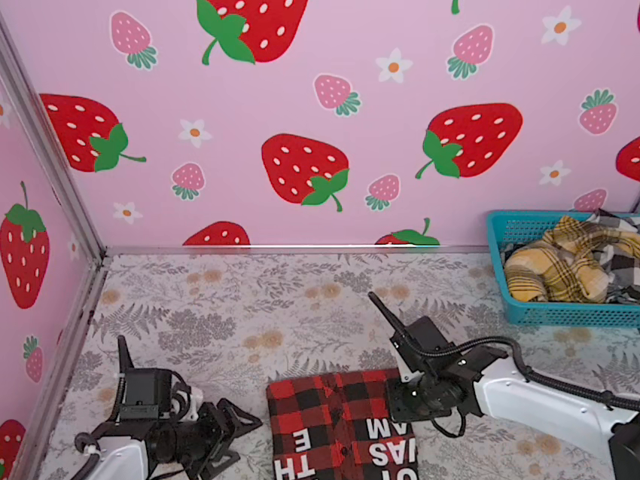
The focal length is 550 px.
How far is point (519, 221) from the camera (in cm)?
118.0
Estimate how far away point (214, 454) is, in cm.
78.4
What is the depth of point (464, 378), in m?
0.653
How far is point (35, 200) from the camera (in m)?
1.015
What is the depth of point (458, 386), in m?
0.663
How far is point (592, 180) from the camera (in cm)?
113.1
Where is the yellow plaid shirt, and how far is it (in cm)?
(574, 263), 107.6 cm
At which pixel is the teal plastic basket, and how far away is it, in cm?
(507, 227), 118.0 cm
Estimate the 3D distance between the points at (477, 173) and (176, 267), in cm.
67.2
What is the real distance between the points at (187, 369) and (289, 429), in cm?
25.0
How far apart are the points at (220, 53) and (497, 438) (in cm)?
81.0
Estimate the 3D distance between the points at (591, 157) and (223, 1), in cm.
75.4
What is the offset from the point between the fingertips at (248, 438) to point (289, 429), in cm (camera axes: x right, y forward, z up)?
6.1, 4.8, 0.5
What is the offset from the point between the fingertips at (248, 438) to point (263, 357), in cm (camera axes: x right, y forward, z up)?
0.2, 18.6, 11.1
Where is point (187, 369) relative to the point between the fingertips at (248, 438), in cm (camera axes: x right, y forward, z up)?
-14.0, 16.8, 9.0
